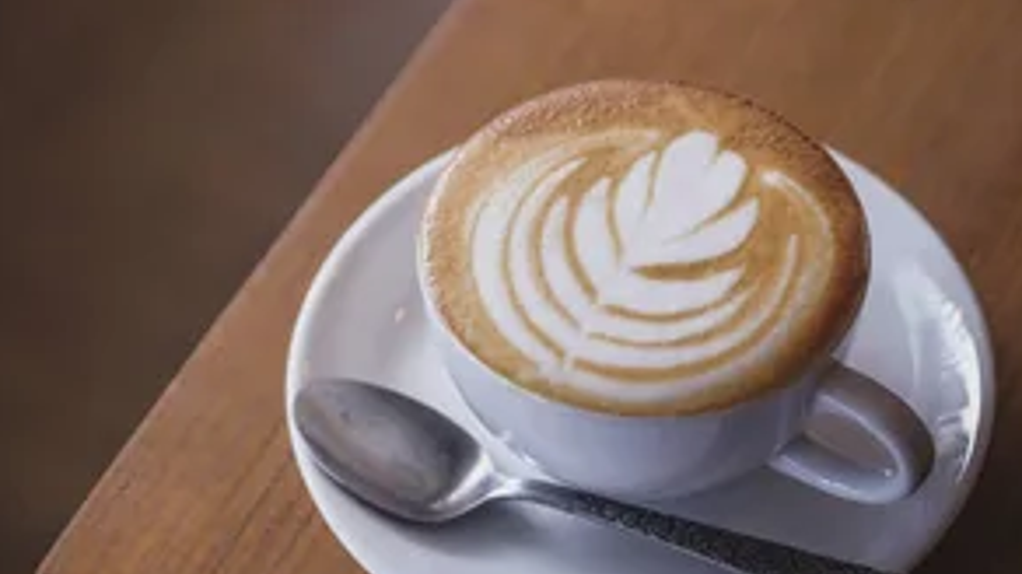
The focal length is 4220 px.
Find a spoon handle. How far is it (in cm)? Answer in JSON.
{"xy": [733, 551], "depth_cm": 86.7}
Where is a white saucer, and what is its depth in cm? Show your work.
Position in the image: (624, 572)
Edges: (309, 481), (981, 453)
Apparent span = √((981 − 309)² + (481 − 453)²) = 673 px
Actual span ≈ 14.1 cm
Distance = focal length × actual span ÷ apparent span = 4220 × 14.1 ÷ 673 = 88.4 cm
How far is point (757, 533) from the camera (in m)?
0.882
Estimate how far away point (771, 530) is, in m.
0.883
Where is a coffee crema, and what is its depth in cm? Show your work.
Position in the image: (645, 246)
Edges: (425, 236), (866, 260)
Apparent span = √((866 − 425)² + (260 − 236)²) = 442 px
Actual span ≈ 9.1 cm
Distance = focal length × actual span ÷ apparent span = 4220 × 9.1 ÷ 442 = 86.9 cm
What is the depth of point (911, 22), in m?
1.018
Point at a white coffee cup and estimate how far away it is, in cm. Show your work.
Position in the image: (701, 435)
Edges: (467, 404), (932, 453)
Apparent span = √((932 − 467)² + (453 − 404)²) = 468 px
Actual span ≈ 9.6 cm
Distance = focal length × actual span ÷ apparent span = 4220 × 9.6 ÷ 468 = 86.6 cm
